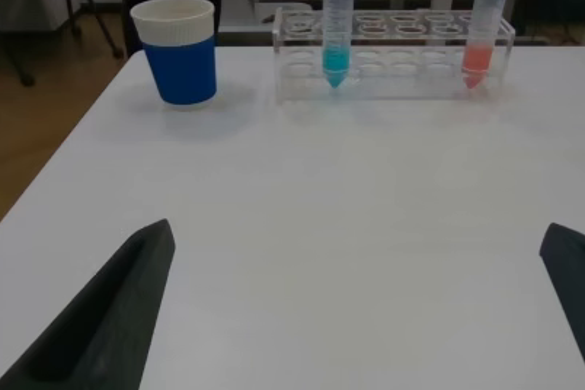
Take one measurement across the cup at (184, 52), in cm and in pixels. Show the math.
Actual size ≈ 6.4 cm
Edges: (145, 53), (213, 52)
Apparent size = √((213 - 145)² + (53 - 52)²) = 68 px
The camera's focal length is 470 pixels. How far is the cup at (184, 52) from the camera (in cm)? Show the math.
Distance from the camera = focal length · actual size / apparent size = 470 · 6.4 / 68 = 44.2 cm
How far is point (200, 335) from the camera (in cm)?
27.8
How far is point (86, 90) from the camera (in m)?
2.202
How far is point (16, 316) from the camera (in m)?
0.289
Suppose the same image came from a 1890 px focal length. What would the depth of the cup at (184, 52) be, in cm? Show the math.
Distance from the camera = focal length · actual size / apparent size = 1890 · 6.4 / 68 = 177.9 cm
